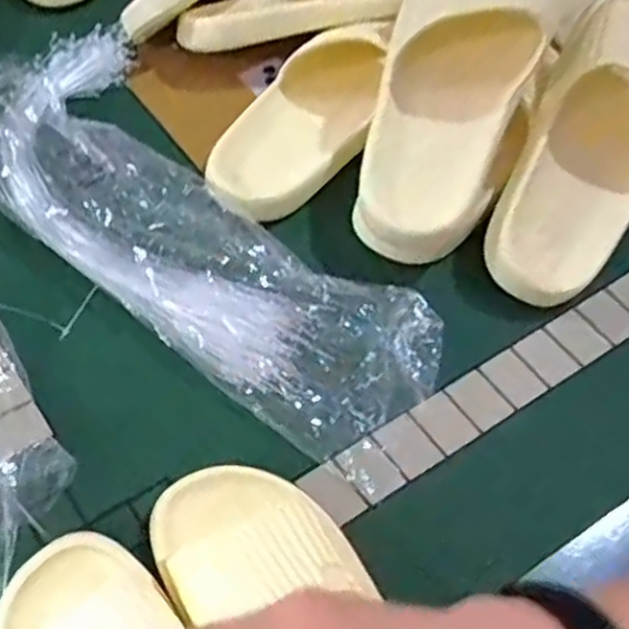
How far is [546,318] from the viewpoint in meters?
0.544

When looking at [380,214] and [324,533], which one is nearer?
[324,533]

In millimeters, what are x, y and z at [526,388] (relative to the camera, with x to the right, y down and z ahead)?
(143, 52, 516)

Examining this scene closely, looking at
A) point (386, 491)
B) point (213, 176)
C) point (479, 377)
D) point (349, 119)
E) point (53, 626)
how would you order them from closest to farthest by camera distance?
point (53, 626), point (386, 491), point (479, 377), point (213, 176), point (349, 119)

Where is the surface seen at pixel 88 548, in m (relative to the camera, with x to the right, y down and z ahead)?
(-0.127, 0.132, 0.393)

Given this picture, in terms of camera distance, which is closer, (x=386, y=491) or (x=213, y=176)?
(x=386, y=491)

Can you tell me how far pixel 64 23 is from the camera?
2.204 feet

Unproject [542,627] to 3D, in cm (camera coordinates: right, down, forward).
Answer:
(8.9, 12.3, 28.8)

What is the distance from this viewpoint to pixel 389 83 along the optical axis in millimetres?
546

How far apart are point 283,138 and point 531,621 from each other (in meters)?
0.407

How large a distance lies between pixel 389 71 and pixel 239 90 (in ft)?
0.506

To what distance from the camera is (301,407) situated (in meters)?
0.478

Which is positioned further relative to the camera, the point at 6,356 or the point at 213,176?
the point at 213,176

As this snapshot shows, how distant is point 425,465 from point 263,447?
0.105m

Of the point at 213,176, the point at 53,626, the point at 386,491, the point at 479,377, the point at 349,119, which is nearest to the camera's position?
the point at 53,626

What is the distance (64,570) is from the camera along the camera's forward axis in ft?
1.256

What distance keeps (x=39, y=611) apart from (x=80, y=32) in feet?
1.659

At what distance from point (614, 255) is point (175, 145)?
1.140 ft

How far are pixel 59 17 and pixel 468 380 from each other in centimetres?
48.7

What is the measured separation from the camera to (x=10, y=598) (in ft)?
1.211

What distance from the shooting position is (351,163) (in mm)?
587

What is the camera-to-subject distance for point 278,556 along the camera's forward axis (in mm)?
379

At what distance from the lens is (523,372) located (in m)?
0.522
